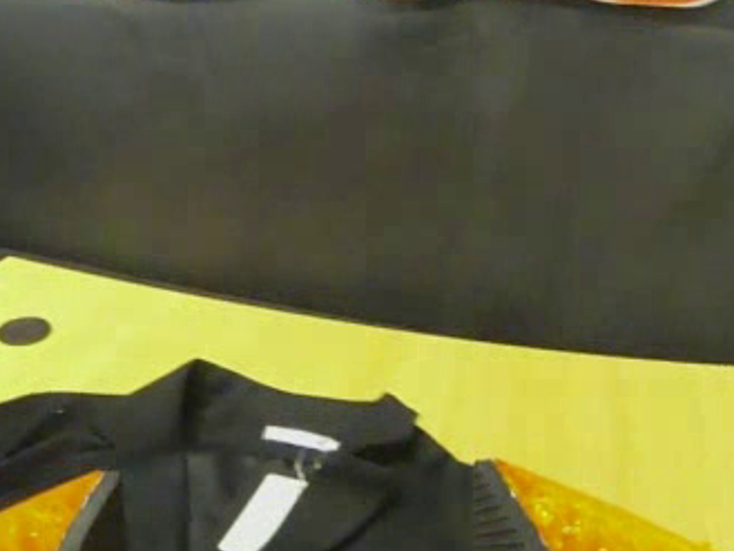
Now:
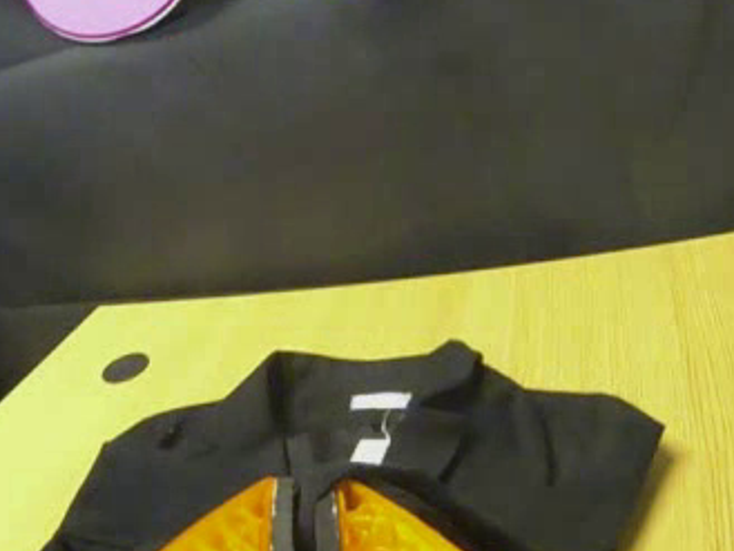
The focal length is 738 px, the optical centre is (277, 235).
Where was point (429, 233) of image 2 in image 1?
[372, 275]
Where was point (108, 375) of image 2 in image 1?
[3, 334]
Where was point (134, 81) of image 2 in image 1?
[132, 36]
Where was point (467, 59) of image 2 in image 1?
[478, 114]
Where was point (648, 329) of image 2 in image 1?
[583, 431]
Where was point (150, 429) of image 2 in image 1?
[39, 405]
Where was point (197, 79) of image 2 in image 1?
[198, 54]
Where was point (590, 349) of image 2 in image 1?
[521, 436]
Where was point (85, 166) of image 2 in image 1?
[45, 110]
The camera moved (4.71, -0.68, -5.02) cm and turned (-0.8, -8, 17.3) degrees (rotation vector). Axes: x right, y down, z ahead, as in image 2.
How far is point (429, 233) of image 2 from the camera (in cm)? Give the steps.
Same point in image 1: (372, 275)
Lens distortion: small
Corrected for the turn = (372, 275) rotated by (0.8, 8, -17.3) degrees = (484, 219)
Shift in x = 484 - 429 = 55 px
Pixels from centre = 484 - 277 = 207 px
Depth = (focal length · move right - pixels from centre · move ahead) / shift = (738 · 4.71 - 207 · (-5.02)) / 55 = (3475.98 - (-1039.14)) / 55 = 4515.12 / 55 = 82.1 cm
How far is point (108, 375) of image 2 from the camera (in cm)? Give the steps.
Same point in image 1: (3, 334)
Lens distortion: too large to triangulate
Depth by eye ≈ 77.6 cm
